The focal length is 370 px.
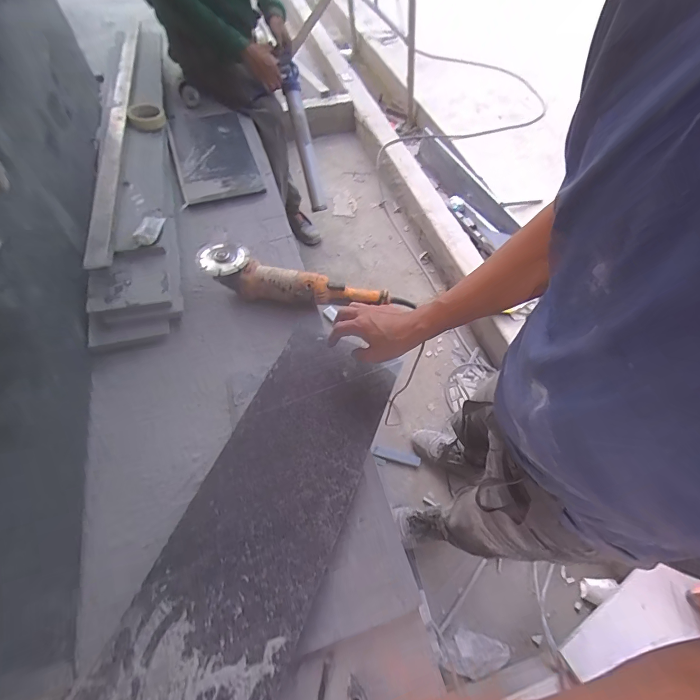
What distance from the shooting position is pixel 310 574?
500 millimetres

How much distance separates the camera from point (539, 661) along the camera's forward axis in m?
1.011

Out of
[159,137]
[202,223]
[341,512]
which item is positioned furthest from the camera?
[159,137]

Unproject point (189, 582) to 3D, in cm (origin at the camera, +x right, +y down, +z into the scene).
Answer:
(-21.6, 31.2, 49.4)

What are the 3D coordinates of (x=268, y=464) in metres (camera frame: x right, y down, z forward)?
(-0.127, 0.179, 0.571)

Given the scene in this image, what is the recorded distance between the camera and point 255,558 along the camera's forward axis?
511 millimetres

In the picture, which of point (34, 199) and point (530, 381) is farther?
point (34, 199)

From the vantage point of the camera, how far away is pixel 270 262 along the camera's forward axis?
0.848 metres

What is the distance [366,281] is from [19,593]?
1.695 metres

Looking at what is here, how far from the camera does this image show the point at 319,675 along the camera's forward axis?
18.72 inches

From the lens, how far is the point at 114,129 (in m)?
0.938

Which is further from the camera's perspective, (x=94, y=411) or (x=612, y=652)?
(x=612, y=652)

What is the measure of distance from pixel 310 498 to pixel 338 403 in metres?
0.158

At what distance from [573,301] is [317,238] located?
188.0cm

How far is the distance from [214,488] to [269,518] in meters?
0.095

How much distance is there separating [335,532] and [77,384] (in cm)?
51.4

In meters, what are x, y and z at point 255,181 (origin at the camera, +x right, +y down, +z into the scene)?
(-0.263, -0.466, 1.017)

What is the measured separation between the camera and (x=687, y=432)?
189 mm

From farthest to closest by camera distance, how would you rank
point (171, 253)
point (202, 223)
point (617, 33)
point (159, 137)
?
1. point (159, 137)
2. point (202, 223)
3. point (171, 253)
4. point (617, 33)

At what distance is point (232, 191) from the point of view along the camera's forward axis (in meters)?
0.979

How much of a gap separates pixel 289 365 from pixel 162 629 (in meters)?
0.406

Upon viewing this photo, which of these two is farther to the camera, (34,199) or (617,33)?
(34,199)

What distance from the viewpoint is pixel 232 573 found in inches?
19.71
